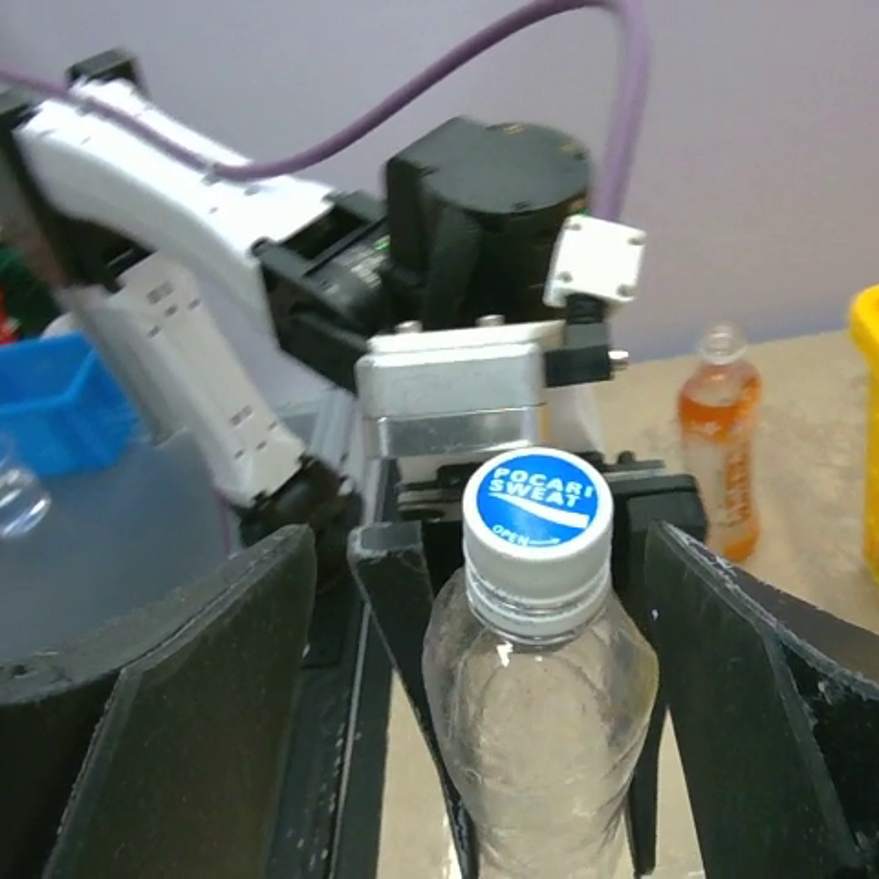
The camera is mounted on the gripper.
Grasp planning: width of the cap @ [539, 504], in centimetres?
2.8cm.
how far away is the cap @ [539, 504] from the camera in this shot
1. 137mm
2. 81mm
1
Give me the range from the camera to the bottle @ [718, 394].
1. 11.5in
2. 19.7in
2
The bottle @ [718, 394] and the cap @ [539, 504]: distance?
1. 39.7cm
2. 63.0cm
1
